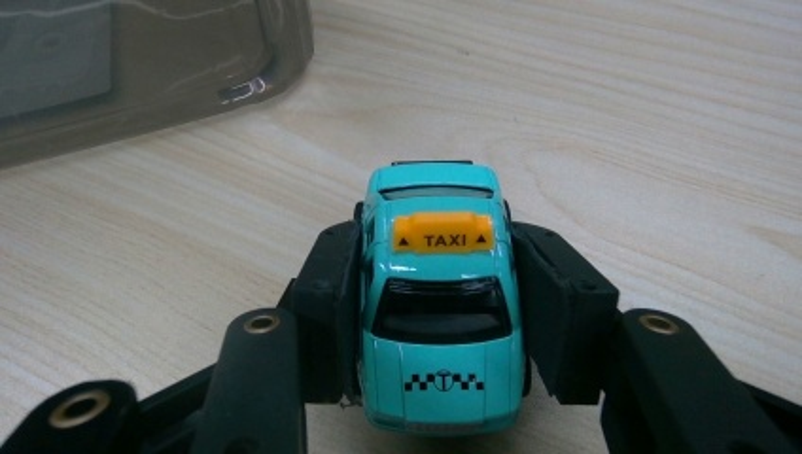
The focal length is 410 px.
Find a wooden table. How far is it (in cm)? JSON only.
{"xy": [662, 114], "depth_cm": 14.5}
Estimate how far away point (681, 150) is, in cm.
13.8
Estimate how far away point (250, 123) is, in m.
0.148
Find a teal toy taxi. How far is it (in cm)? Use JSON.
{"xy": [439, 320], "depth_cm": 7.4}
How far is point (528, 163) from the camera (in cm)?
13.6
